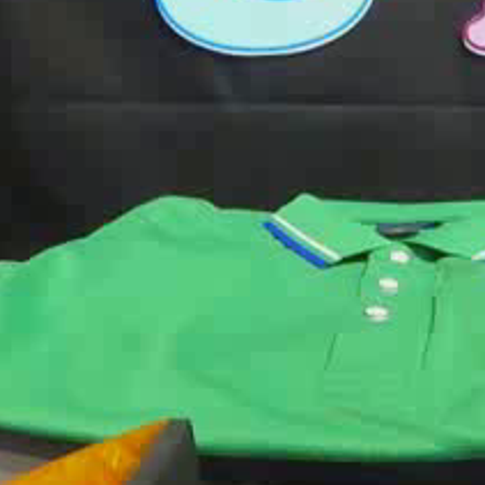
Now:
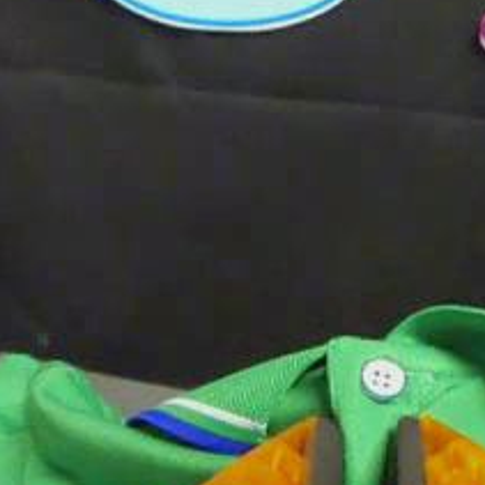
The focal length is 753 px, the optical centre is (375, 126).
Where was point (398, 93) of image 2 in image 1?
[407, 91]
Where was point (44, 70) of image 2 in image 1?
[137, 96]
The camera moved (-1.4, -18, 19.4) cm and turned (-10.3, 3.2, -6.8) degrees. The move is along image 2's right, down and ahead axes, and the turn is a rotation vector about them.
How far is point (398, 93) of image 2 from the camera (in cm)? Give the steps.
In image 1: (407, 91)
Lens distortion: too large to triangulate
Estimated depth: about 68.9 cm
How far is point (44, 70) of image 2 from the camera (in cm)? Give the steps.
In image 1: (137, 96)
Lens distortion: too large to triangulate
Estimated depth: about 67.6 cm
